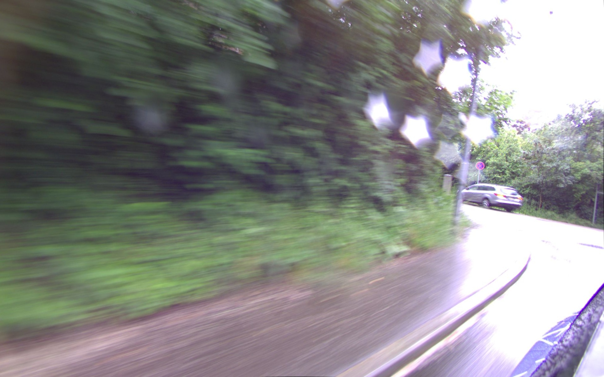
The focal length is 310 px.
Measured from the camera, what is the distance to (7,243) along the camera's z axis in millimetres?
2709

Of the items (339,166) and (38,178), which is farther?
(339,166)

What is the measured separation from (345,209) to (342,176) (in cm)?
60

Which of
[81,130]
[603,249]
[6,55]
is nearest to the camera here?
[6,55]

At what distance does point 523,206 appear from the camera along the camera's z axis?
18259 mm

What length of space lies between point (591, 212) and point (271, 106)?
25.5 meters

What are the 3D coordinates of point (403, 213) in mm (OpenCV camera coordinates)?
(1930, 495, 5702)

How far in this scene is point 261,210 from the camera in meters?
4.44

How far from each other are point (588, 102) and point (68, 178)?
3175cm

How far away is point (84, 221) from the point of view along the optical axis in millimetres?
2888

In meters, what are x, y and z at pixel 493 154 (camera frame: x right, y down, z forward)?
(15.20, -2.28, 24.24)

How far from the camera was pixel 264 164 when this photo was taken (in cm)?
490

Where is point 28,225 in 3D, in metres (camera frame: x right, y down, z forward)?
(-2.50, 0.37, 2.90)

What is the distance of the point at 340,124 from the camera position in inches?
241

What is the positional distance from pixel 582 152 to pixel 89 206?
93.6 feet

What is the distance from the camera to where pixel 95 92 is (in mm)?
2911

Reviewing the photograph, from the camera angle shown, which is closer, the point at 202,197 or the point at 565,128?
the point at 202,197

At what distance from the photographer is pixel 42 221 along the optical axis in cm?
296

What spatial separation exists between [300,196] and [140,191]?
2.36m

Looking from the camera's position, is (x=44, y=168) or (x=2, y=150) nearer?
(x=44, y=168)

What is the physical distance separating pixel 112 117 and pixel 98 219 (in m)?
1.31

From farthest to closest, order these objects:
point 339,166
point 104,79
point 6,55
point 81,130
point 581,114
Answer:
point 581,114 → point 339,166 → point 81,130 → point 104,79 → point 6,55

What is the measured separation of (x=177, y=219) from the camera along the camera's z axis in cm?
361
